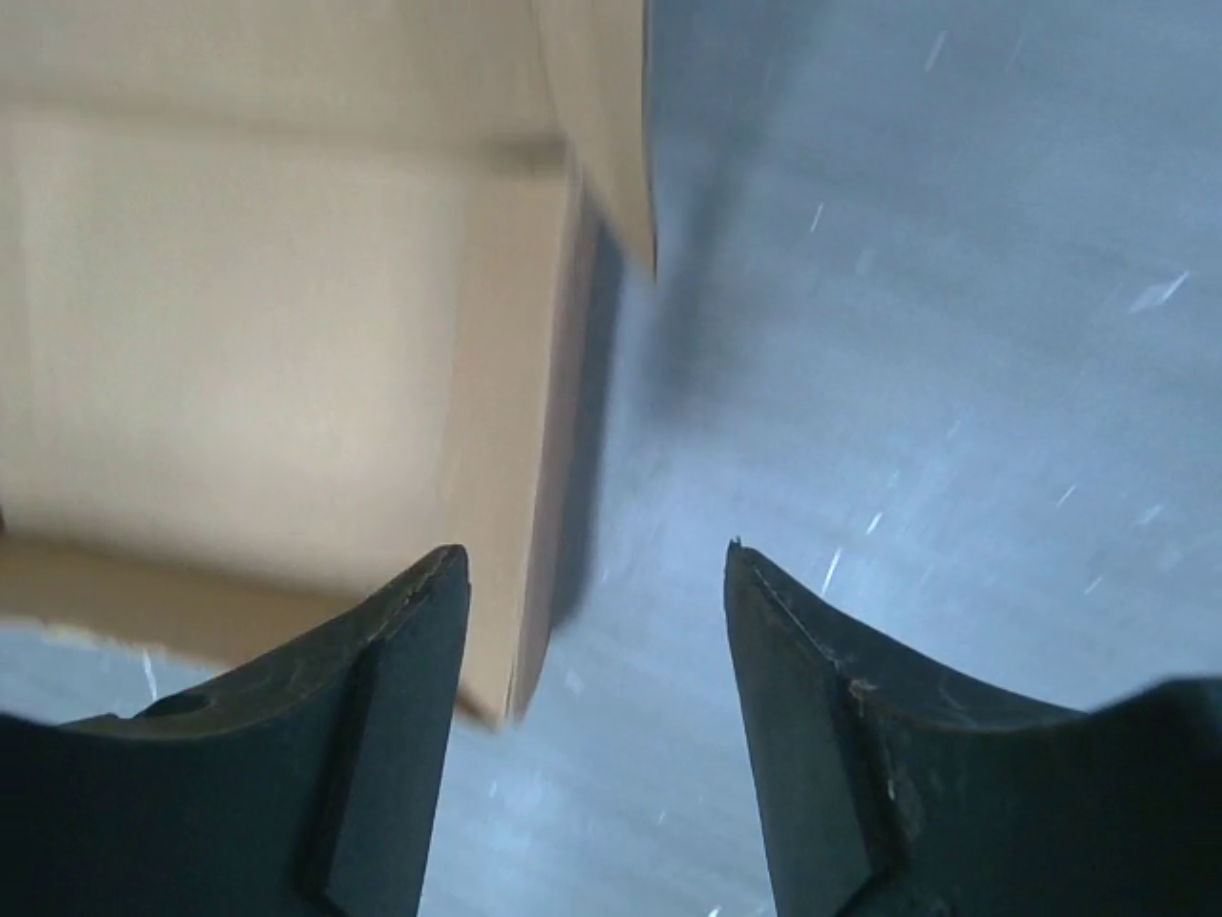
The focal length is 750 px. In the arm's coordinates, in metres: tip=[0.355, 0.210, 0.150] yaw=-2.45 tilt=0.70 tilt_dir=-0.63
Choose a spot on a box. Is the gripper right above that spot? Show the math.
Box: at (298, 224)
Where the gripper would land: (672, 444)
Gap right in the image ~ -0.146 m
Gap up in the image ~ 0.083 m
Image right, in the arm's axes = (cos(yaw), sin(yaw)) = (cos(-2.45), sin(-2.45)) = (-0.770, -0.638)
Image up, in the arm's axes = (-sin(yaw), cos(yaw)) = (0.638, -0.770)
Move = gap right * image right + gap up * image up = -0.146 * (-0.770, -0.638) + 0.083 * (0.638, -0.770) = (0.165, 0.029) m
New position = tip + move = (0.355, 0.210) + (0.165, 0.029) = (0.520, 0.239) m
Distance to move = sqrt(0.165**2 + 0.029**2) = 0.168 m
Lined up (within 0.02 m)? 0.168 >= 0.02, so no
